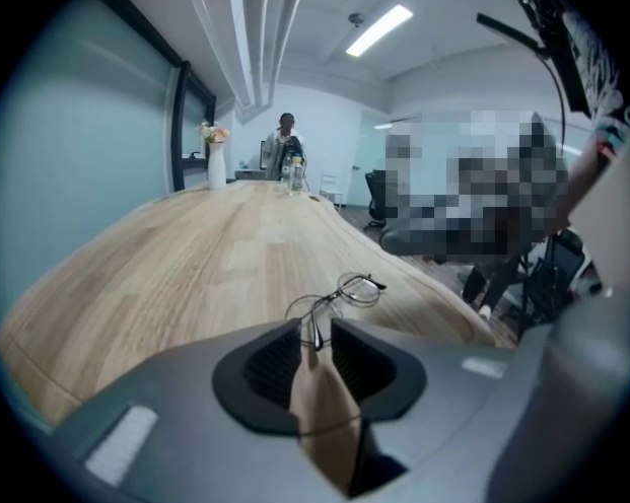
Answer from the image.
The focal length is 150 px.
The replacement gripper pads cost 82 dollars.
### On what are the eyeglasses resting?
On the wooden table.

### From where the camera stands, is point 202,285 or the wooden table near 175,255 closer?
Point 202,285 is closest.

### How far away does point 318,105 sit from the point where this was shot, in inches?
About 101.5 in.

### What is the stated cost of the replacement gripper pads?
The replacement gripper pads cost 82 dollars.

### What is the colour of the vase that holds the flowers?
The vase is white.

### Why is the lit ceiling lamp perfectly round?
The lit ceiling lamp is not round; it is a long, straight rectangular fixture.

